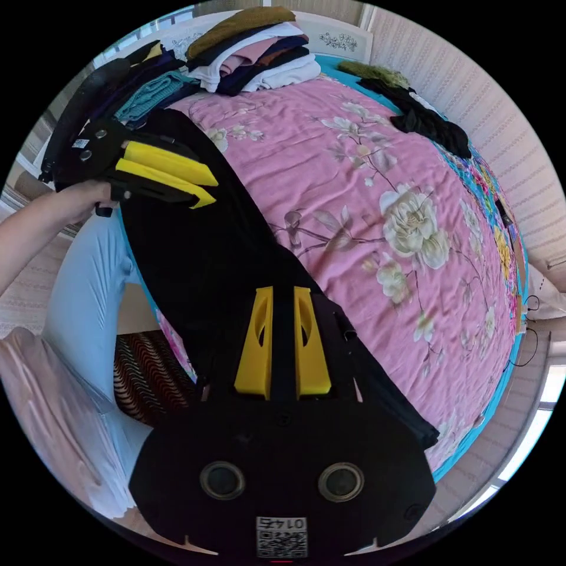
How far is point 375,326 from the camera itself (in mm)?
206

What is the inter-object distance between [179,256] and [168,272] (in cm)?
2.8

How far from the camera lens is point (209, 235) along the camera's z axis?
0.21m

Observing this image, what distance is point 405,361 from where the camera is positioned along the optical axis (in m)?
0.20

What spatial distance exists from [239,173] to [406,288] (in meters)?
0.32

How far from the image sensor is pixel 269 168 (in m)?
0.23

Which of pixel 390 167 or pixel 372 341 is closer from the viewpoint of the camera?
pixel 372 341

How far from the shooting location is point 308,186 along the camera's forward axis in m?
0.23

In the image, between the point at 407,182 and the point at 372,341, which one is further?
the point at 407,182

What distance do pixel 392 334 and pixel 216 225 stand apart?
11.54 inches

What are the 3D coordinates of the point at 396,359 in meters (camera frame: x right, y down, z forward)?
(0.172, 0.106, 0.200)

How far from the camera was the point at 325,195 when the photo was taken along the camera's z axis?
235 mm

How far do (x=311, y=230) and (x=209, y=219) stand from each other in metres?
0.15

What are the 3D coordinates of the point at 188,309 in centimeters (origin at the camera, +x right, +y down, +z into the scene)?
(-12.8, 2.9, 20.8)

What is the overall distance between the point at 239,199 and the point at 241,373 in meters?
0.23

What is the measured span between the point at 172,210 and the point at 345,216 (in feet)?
0.89

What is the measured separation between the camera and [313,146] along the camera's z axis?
24.8 centimetres

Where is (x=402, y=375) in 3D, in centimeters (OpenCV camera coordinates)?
(19.0, 13.7, 19.8)

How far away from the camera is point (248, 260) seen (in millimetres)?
207

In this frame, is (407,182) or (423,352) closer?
(423,352)

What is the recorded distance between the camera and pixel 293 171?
0.775ft
